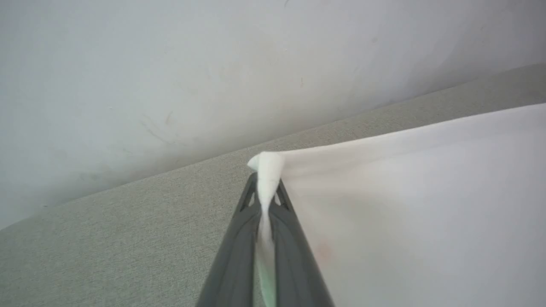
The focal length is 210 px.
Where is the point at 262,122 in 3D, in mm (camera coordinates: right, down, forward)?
(-16, -52, 397)

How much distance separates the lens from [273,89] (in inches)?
13.39

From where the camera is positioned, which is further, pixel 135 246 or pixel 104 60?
pixel 104 60

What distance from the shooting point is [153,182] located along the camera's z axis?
268mm

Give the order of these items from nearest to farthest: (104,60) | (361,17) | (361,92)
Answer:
(104,60)
(361,17)
(361,92)

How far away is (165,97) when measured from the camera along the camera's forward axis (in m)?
0.304

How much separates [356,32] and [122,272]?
404mm

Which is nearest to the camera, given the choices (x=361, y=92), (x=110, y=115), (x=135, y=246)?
(x=135, y=246)

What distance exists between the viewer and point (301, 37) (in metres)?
0.278

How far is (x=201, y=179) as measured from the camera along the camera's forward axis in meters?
0.263

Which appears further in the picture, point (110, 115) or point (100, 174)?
point (100, 174)

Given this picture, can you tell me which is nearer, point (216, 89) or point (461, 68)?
point (216, 89)

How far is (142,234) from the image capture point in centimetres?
22.3

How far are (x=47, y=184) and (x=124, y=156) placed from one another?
0.175 m

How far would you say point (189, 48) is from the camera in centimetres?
25.5

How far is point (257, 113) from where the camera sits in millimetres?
376

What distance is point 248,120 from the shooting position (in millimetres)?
385

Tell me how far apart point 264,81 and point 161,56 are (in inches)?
5.62

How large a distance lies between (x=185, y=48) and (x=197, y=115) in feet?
0.383

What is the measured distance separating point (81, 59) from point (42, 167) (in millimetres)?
266

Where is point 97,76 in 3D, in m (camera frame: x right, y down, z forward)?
(-0.218, -0.093, 0.254)

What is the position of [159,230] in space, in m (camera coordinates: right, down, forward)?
(-0.121, 0.088, 0.224)

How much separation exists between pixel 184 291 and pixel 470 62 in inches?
23.97
